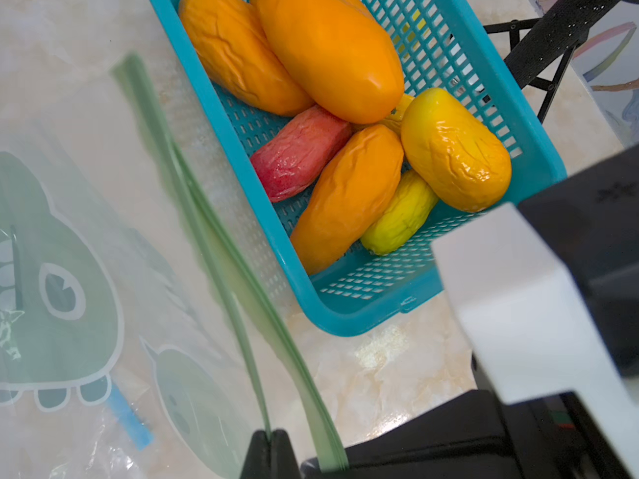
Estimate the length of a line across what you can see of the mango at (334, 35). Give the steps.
True size ≈ 7.7 cm
Opposite edges: (289, 72), (367, 10)
Size in pixels = √((367 − 289)² + (72 − 10)²) = 100 px
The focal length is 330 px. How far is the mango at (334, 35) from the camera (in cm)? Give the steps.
Depth = focal length × true size / size in pixels = 330 × 7.7 / 100 = 25.4 cm
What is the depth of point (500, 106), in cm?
28.9
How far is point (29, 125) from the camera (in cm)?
29.3
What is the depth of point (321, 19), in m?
0.244
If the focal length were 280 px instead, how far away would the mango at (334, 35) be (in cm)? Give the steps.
Depth = focal length × true size / size in pixels = 280 × 7.7 / 100 = 21.6 cm
